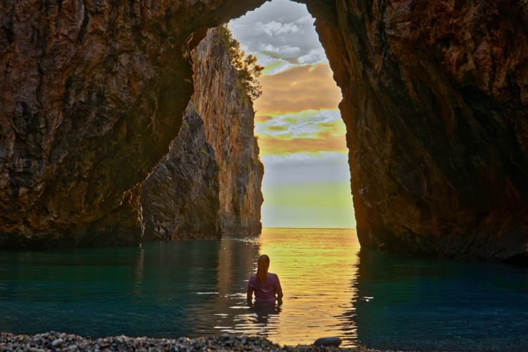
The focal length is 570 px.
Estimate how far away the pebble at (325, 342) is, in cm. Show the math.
Opposite edges: (313, 341), (341, 341)
Physical span ≈ 33.0 cm
Apparent span = 341 - 313 = 28 px
Distance from the camera = focal length × physical span / apparent span = 570 × 33.0 / 28 = 671.8 cm
